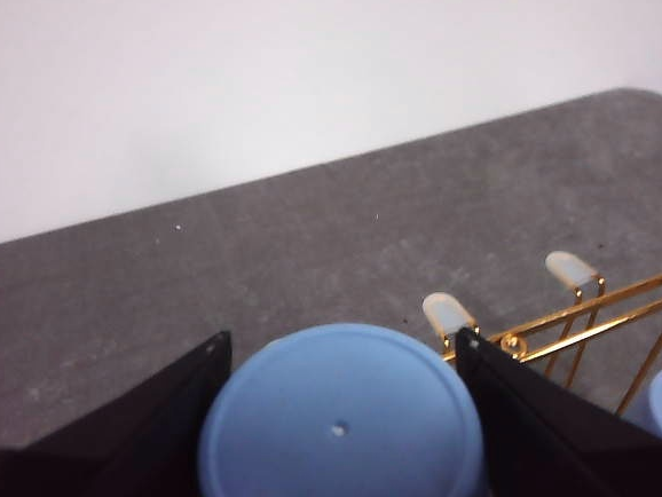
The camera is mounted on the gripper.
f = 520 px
Along the viewing direction, how far away is the upside-down blue cup at (340,424) (centimeters)? Leave out the unit.
Answer: 9.8
Please estimate how far pixel (522,401) lies from the upside-down blue cup at (340,424). Measure in centimeters. Leave out the unit.
Answer: 3.3
What is the distance between pixel (498,206) and pixel (441,164), measured point to point (centimeters)? Leave out the unit.
Answer: 10.9
Now find how far pixel (158,63) is from pixel (365,249). Measure in centimeters. Leave out the unit.
Answer: 27.8
Answer this for the image: pixel (522,401) closer to the camera than pixel (498,206)? Yes or no?
Answer: yes
Based on this photo, what's the distance between pixel (45,57) and pixel (118,308) (centimeters)? Leave out the unit.
Answer: 23.7
Tell me how far into the scene pixel (365,249) sits, measured from the camera. Measure in centimeters. Leave out the unit.
Answer: 53.3
